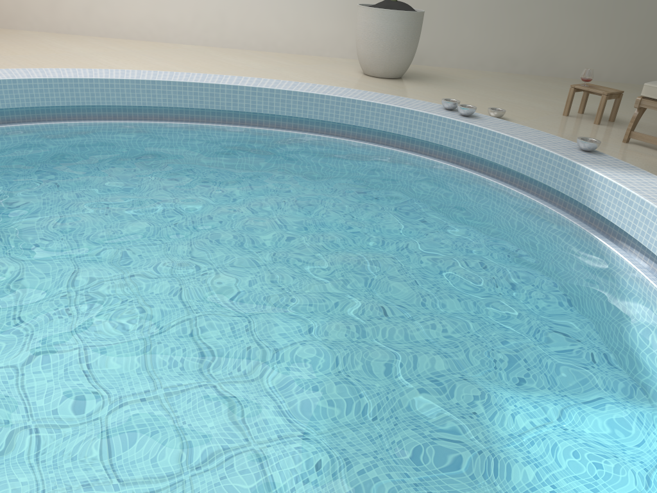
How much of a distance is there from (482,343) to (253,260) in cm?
107

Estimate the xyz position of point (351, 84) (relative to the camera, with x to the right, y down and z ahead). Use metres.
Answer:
(0.22, -1.50, 5.26)

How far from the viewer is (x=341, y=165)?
3.95m

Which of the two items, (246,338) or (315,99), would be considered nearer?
(246,338)

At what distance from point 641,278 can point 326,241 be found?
5.10 ft

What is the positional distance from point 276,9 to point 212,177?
3647 mm

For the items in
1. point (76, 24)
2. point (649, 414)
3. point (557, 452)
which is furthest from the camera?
point (76, 24)

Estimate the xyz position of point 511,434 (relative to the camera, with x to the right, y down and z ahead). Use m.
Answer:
(0.56, 0.58, 1.75)

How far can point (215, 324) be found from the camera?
7.01 feet

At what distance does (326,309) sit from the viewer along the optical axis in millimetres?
2293

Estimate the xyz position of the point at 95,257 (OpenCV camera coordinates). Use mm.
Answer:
(-1030, 47, 2512)

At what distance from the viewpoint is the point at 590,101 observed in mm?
5554

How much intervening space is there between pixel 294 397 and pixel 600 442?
0.96 metres

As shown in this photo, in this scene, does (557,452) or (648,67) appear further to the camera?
(648,67)

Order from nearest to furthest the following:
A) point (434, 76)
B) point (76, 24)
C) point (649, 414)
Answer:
point (649, 414) → point (434, 76) → point (76, 24)

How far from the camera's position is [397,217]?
320 cm

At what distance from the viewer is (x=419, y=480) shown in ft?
5.14

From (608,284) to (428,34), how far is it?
15.3 ft

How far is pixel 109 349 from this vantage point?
1952 mm

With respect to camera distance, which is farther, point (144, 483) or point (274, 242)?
point (274, 242)

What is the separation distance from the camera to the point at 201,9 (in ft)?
20.9

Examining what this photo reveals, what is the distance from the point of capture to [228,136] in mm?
4327

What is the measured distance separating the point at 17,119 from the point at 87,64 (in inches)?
43.1
